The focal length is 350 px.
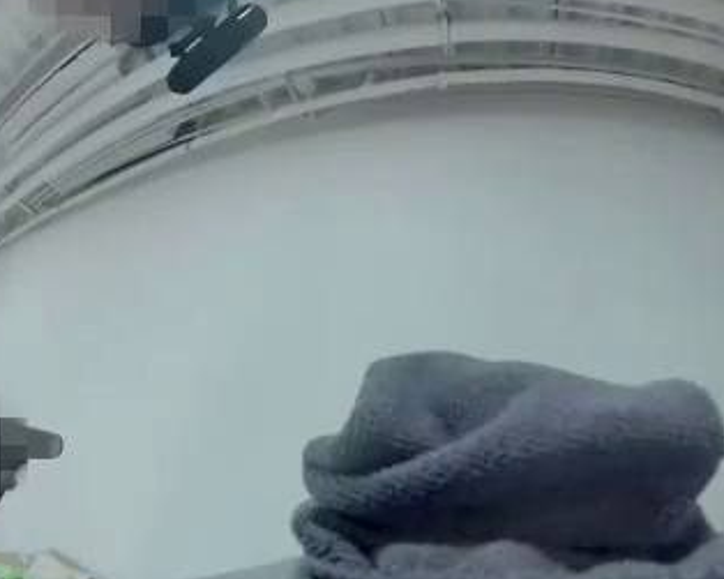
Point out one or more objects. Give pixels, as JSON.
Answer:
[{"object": "cloth", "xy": [517, 480]}]

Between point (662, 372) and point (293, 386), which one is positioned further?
point (293, 386)

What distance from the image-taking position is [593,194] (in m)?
0.987

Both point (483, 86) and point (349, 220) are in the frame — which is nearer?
point (349, 220)

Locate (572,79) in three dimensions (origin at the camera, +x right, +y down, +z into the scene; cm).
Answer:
(71.3, -82.8, 109.7)

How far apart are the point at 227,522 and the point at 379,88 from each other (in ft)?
5.137

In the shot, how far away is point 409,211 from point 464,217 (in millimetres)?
187

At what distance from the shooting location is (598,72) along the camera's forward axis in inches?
41.40

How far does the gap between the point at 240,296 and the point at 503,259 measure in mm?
861

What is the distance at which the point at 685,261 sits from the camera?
2.533 feet

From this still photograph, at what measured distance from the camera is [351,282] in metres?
1.089

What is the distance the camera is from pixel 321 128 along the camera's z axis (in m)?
1.590

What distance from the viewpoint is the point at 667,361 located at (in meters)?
0.658

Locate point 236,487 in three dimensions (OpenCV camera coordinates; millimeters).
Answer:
(-380, 528, 887)

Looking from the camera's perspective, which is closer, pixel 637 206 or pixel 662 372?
pixel 662 372

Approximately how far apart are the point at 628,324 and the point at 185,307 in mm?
1457

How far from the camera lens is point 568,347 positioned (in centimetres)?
77.0

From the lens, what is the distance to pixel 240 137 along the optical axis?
1.784 meters
